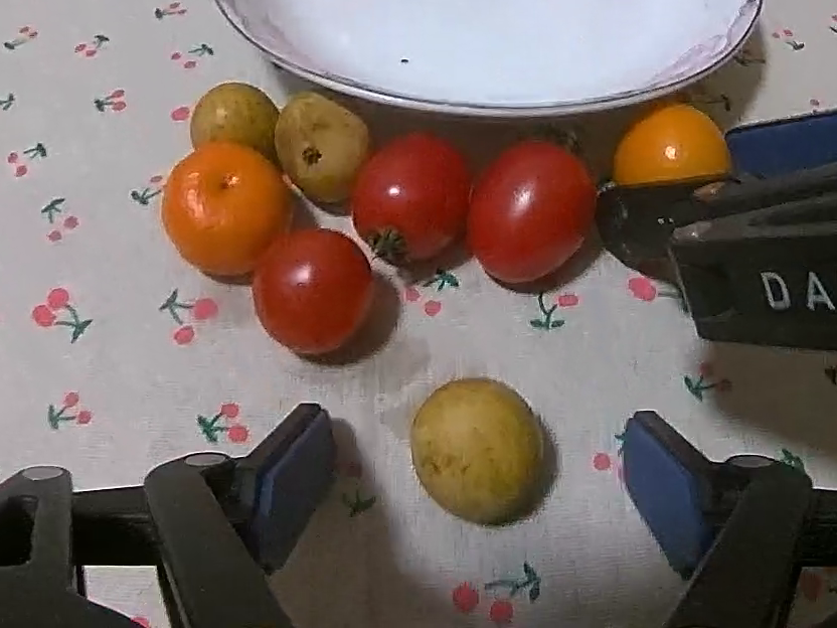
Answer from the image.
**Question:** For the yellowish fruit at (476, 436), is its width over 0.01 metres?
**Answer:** Yes.

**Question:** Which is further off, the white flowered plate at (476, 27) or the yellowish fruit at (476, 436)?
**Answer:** The white flowered plate.

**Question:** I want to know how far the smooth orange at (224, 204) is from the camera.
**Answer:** 17.4 centimetres.

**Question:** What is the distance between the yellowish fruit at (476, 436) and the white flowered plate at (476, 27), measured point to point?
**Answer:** 14.5 centimetres.

